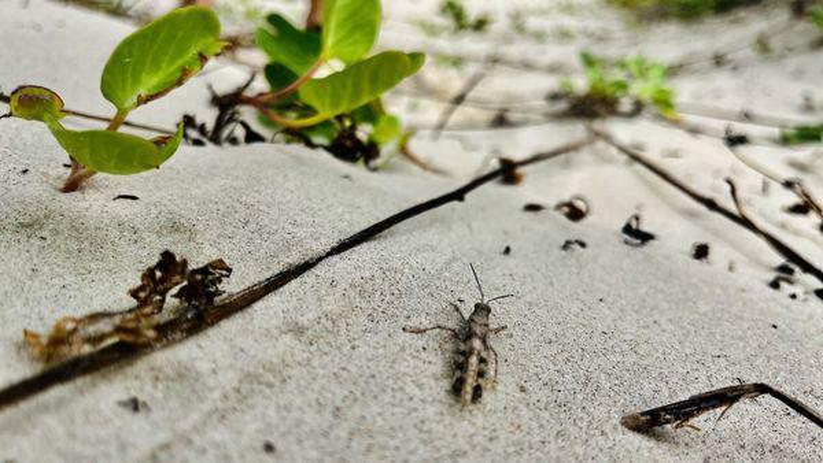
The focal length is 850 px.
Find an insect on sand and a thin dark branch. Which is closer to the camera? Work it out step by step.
Insect on sand: at (471, 348), depth ≈ 22.5 cm
Thin dark branch: at (457, 102), depth ≈ 54.6 cm
Compare the depths: 22.5 < 54.6
Closer: insect on sand
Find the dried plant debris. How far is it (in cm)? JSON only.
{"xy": [136, 317], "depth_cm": 21.2}
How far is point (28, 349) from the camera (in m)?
0.202
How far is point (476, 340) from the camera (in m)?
0.228
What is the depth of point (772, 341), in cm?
27.0
